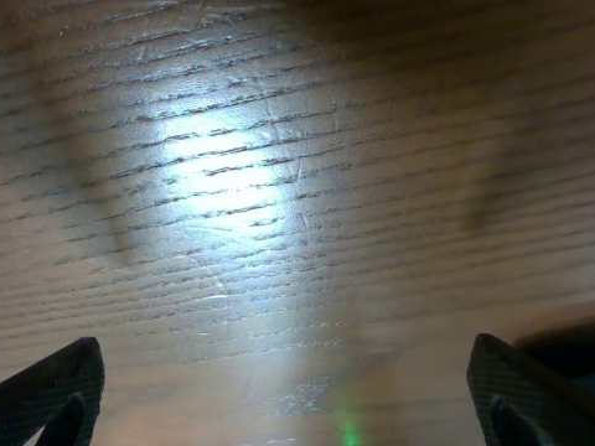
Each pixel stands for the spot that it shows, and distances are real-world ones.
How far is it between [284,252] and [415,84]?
0.053 m

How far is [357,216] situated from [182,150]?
0.046m

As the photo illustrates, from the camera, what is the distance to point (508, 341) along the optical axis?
151mm

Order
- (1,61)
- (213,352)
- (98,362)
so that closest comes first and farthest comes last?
(1,61)
(98,362)
(213,352)

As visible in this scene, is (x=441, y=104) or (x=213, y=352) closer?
(x=441, y=104)

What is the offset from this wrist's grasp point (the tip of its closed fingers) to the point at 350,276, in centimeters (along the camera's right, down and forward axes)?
(1.9, -1.9, 2.3)

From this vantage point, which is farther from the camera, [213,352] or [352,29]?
[213,352]

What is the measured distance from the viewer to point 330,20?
0.072 meters

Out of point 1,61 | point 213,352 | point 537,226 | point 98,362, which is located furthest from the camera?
point 213,352

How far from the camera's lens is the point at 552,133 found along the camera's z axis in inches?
3.65

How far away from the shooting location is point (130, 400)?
15.4cm

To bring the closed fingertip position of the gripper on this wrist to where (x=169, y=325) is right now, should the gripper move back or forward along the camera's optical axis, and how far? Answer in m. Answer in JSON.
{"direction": "forward", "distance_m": 0.031}

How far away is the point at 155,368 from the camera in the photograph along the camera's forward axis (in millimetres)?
141

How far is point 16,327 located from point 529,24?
6.03 inches

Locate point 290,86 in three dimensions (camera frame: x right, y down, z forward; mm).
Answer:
(-1, -27, 79)

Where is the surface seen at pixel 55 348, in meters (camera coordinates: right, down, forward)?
(-0.079, 0.041, 0.128)

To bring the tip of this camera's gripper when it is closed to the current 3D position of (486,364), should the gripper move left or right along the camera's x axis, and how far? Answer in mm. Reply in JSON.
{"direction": "right", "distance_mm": 45}

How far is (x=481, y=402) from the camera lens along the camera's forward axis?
9.1 centimetres

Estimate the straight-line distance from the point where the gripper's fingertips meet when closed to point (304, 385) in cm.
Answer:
7.0

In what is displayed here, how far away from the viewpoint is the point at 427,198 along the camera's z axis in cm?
10.2

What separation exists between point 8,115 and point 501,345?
0.112m

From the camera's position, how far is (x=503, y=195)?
0.339 ft

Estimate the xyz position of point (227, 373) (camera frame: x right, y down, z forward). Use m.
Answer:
(-0.026, 0.056, 0.148)

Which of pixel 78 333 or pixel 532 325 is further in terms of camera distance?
pixel 532 325

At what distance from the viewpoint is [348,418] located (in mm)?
181

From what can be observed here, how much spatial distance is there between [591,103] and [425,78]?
1.53 inches
